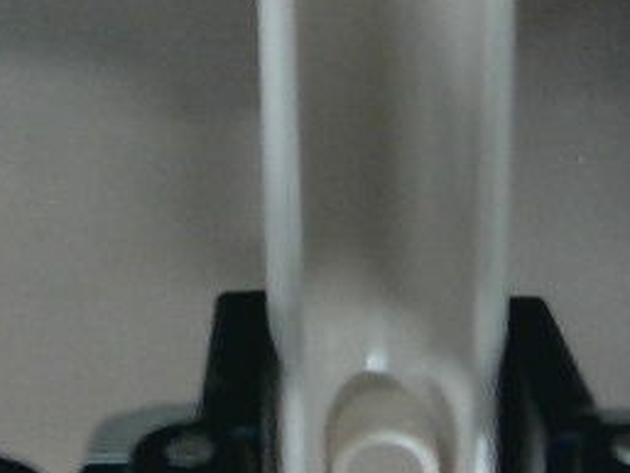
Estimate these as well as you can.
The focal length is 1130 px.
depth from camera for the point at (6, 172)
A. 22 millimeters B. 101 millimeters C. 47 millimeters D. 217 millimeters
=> D
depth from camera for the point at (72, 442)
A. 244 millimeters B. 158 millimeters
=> A
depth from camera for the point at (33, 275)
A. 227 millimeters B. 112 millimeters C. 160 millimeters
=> A
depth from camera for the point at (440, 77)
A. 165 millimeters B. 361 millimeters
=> A
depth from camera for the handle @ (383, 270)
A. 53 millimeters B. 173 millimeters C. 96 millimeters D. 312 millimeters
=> B
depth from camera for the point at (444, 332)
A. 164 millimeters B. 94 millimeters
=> A
